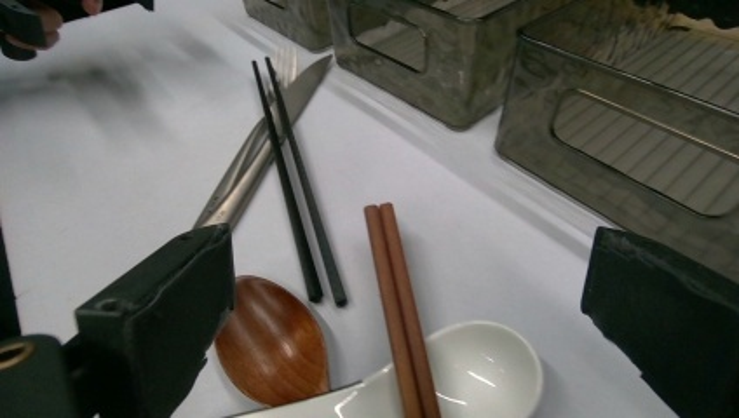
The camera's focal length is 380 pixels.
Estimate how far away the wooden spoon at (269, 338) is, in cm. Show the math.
Real span ≈ 4.3 cm
Edge pixels: (218, 351), (318, 326)
Span in the image = √((318 - 218)² + (351 - 326)²) = 103 px
Distance from the camera = focal length · real span / span in the image = 380 · 4.3 / 103 = 15.9 cm
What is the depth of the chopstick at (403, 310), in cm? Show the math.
Real span ≈ 1.2 cm
Edge pixels: (386, 315), (415, 308)
Span in the image = √((415 - 386)² + (315 - 308)²) = 30 px
Distance from the camera = focal length · real span / span in the image = 380 · 1.2 / 30 = 15.2 cm
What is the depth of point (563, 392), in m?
0.15
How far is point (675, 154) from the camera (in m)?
0.23
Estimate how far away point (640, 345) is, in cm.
7.4
